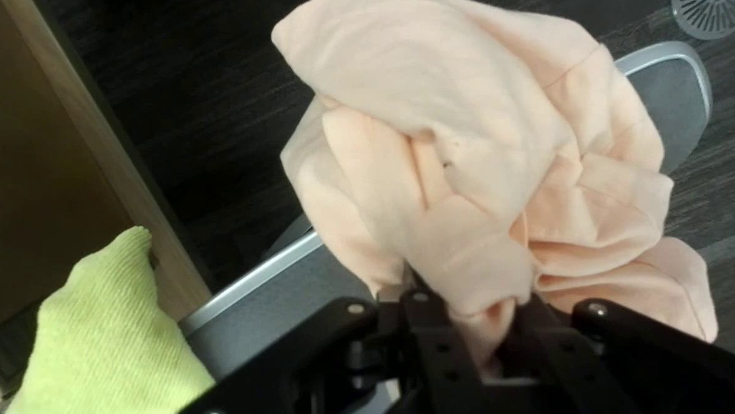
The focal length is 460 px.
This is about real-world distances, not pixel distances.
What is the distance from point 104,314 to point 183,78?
114.9cm

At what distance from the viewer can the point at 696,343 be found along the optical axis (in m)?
0.107

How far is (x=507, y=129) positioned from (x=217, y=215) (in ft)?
4.067

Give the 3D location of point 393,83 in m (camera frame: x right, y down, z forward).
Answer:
(0.009, -0.042, 0.158)

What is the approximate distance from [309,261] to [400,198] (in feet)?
0.241

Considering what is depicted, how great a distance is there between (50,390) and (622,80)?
25.8 cm

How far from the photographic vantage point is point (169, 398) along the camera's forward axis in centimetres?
19.4

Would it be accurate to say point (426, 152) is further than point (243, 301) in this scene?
No

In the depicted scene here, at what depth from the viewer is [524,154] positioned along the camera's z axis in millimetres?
153

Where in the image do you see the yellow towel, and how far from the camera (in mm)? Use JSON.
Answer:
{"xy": [106, 338], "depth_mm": 184}

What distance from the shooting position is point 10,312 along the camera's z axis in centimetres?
34.9

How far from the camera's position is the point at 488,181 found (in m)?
0.148

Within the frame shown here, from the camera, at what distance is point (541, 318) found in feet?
0.387

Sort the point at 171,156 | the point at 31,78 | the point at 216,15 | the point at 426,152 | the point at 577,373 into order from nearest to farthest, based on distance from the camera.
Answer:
the point at 577,373, the point at 426,152, the point at 31,78, the point at 216,15, the point at 171,156

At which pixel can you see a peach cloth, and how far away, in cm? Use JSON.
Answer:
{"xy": [460, 126], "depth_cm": 15.1}

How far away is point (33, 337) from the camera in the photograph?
35.9 cm

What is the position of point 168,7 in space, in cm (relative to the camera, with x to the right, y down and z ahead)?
(-50.1, -50.4, 115.7)

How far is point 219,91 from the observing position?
1.212 meters

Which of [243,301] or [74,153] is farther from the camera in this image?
[74,153]
